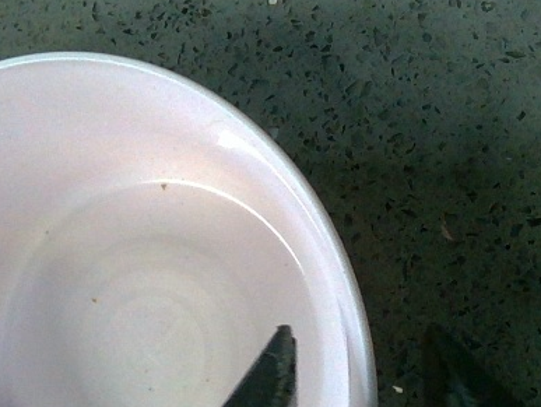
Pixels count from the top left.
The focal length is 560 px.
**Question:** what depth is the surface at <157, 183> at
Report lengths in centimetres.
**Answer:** 13.7

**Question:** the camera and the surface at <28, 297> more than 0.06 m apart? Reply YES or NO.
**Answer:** YES

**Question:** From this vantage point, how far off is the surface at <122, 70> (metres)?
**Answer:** 0.096

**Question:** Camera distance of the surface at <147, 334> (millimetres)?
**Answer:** 135

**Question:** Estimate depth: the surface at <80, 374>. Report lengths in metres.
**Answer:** 0.139

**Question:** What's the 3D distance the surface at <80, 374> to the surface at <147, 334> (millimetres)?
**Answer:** 20

